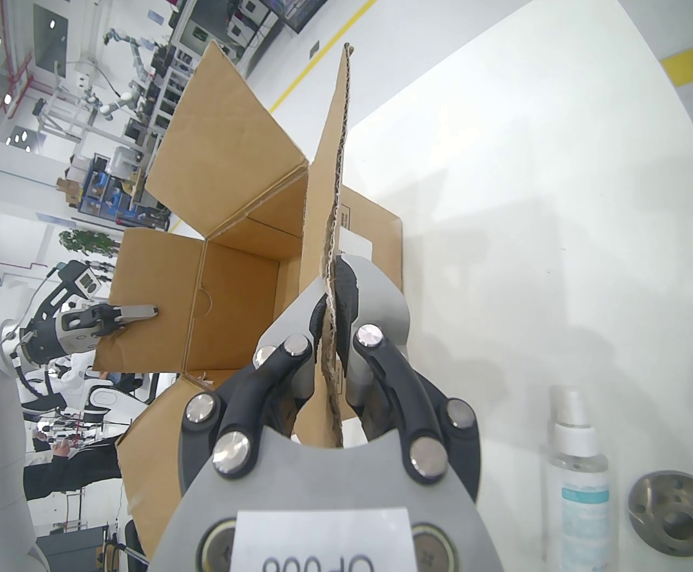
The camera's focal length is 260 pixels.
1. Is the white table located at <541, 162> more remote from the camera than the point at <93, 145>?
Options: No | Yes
No
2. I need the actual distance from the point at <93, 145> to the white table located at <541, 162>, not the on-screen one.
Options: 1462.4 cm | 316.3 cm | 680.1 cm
680.1 cm
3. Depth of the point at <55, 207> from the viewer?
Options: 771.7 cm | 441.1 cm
441.1 cm
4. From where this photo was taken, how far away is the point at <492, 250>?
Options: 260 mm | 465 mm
260 mm
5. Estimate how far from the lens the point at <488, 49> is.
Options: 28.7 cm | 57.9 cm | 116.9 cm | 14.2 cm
28.7 cm
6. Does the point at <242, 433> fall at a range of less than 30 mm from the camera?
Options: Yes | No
No
